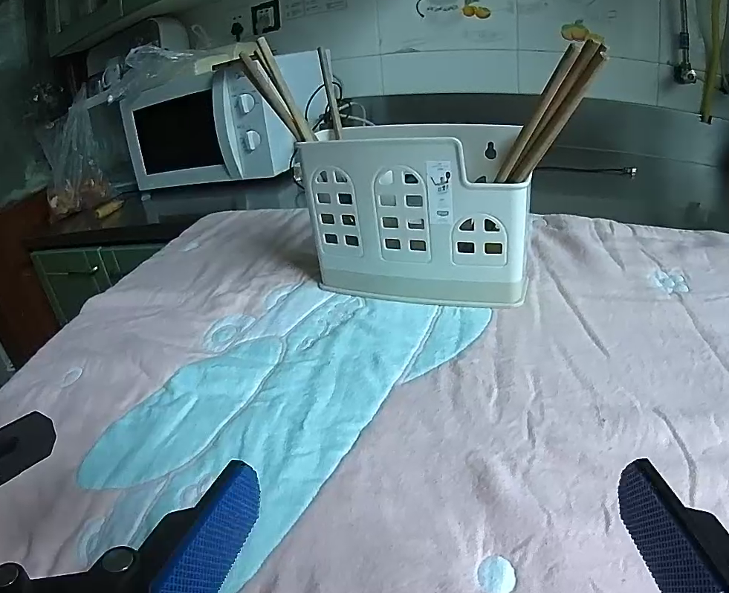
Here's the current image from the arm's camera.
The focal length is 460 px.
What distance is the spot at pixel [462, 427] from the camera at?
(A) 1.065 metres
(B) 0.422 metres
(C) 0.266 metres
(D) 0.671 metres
C
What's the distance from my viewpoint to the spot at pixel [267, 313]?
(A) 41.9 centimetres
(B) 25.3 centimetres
A
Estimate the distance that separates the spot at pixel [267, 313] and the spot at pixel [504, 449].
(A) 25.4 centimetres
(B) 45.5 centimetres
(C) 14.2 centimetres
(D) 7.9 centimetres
A
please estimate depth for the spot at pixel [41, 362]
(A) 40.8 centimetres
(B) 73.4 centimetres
A
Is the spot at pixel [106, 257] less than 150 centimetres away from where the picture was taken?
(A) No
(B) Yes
B
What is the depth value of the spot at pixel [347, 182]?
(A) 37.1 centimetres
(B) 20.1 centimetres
A
